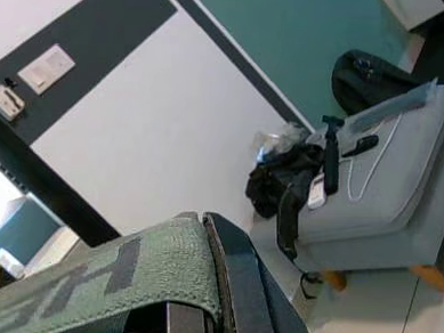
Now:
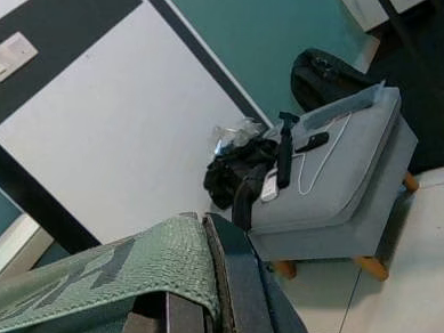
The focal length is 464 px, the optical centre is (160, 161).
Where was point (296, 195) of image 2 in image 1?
[345, 201]
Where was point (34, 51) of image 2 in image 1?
[72, 63]
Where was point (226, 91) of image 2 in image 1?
[265, 97]
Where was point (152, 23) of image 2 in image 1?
[188, 30]
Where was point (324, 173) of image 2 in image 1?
[376, 178]
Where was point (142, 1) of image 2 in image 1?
[176, 9]
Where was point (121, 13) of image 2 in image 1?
[156, 22]
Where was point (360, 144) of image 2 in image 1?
[413, 145]
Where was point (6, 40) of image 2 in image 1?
[44, 53]
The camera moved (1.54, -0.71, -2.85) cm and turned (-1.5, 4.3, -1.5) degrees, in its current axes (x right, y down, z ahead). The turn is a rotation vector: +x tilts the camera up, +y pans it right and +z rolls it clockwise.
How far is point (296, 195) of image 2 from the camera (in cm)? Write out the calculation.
In image 1: (345, 201)
Lens distortion: small
Without the rotation = (345, 201) rotated by (1.5, -4.3, 1.5) degrees = (305, 192)
Disparity in x = 305 - 296 = 9 px, too small to triangulate
Depth ≈ 115.2 cm
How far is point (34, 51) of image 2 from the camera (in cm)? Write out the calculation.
In image 1: (72, 63)
Lens distortion: small
Without the rotation = (72, 63) rotated by (1.5, -4.3, 1.5) degrees = (38, 46)
Disparity in y = 46 - 51 = -5 px, too small to triangulate
Depth ≈ 127.7 cm
